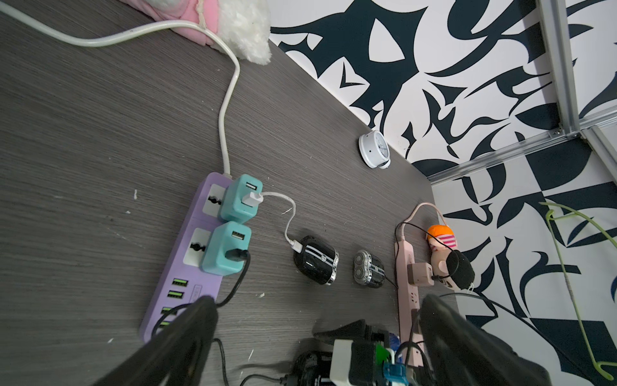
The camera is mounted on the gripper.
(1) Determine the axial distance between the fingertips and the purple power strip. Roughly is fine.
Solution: Roughly 12cm
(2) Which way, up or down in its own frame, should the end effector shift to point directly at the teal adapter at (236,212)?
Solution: Down
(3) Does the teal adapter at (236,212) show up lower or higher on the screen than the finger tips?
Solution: Higher
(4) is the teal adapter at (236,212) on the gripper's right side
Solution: No
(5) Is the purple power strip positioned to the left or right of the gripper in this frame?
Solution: Left
